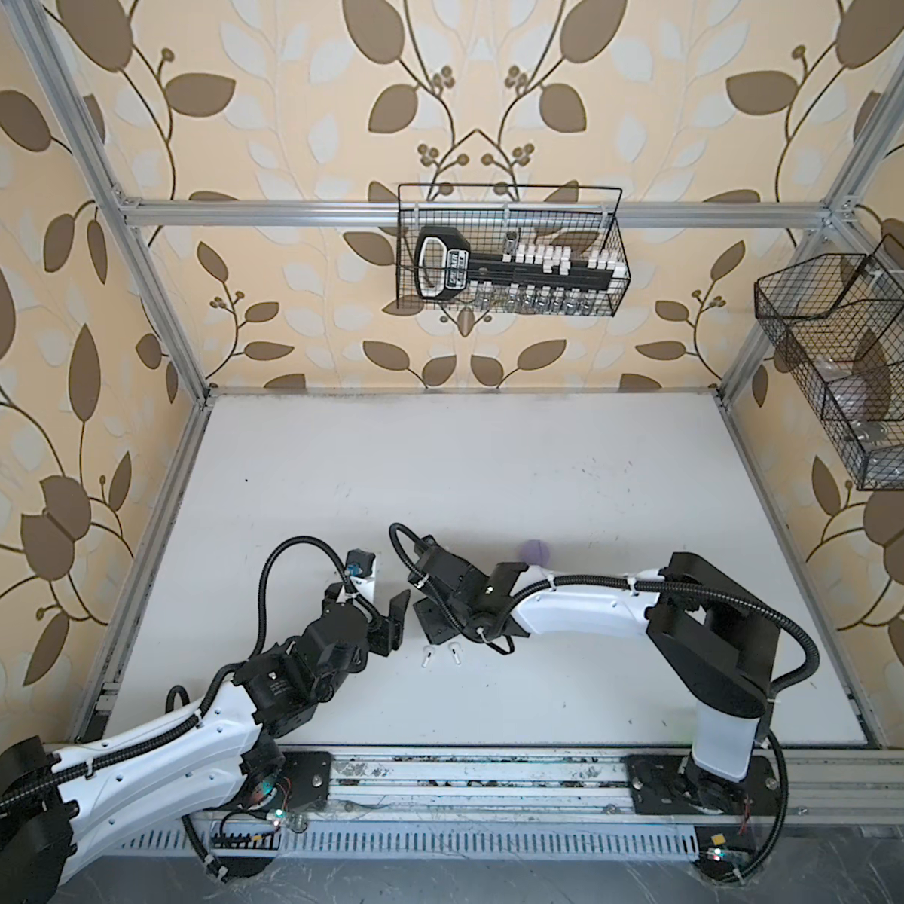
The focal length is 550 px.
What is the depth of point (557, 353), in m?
1.187
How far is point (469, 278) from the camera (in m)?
0.867
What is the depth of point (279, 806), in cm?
72.9
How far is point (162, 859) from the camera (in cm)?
70.5
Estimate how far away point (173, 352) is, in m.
1.164
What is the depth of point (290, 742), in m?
0.790
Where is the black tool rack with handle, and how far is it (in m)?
(446, 265), 0.847 m
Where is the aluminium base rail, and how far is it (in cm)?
(367, 788), 76.3 cm
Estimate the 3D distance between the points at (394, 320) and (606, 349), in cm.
45.3
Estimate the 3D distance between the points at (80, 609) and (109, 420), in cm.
30.8
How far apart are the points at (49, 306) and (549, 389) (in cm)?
93.5
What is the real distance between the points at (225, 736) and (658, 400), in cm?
105.5
